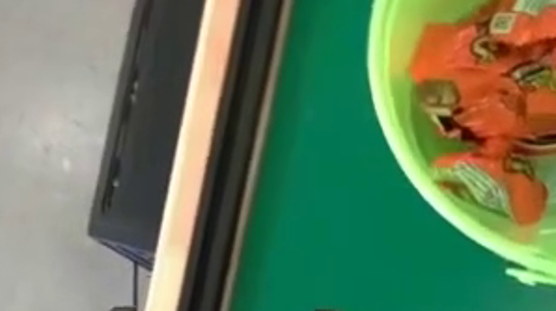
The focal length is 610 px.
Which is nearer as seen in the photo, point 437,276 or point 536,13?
point 536,13

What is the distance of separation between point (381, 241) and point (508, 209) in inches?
2.45

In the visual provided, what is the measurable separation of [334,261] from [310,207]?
0.101 feet

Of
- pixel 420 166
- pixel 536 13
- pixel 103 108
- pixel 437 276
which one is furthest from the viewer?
pixel 103 108

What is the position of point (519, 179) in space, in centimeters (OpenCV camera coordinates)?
(10.0, 1.1, 27.7)

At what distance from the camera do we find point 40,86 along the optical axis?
50.37 inches

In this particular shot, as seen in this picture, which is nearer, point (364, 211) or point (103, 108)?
point (364, 211)

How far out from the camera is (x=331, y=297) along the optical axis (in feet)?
1.046

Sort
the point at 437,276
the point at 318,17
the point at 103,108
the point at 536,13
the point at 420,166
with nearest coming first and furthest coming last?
the point at 420,166
the point at 536,13
the point at 437,276
the point at 318,17
the point at 103,108

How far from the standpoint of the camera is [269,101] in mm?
334

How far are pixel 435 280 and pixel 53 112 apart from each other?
1.120m

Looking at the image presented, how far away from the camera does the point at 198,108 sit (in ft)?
1.100

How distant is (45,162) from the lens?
125.8 centimetres

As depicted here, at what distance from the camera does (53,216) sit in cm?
124.3

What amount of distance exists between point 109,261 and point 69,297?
4.76 inches

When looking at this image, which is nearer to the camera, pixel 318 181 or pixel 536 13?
pixel 536 13

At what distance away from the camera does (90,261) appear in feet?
3.998

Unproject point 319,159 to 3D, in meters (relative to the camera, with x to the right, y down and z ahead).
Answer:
(0.021, 0.003, 0.327)

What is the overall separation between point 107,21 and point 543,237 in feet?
3.743

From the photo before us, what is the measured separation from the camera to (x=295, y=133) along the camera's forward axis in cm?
33.0

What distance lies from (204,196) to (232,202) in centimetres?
1.5

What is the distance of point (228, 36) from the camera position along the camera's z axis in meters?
0.328

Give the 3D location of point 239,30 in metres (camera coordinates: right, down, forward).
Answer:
(-0.021, -0.065, 0.328)
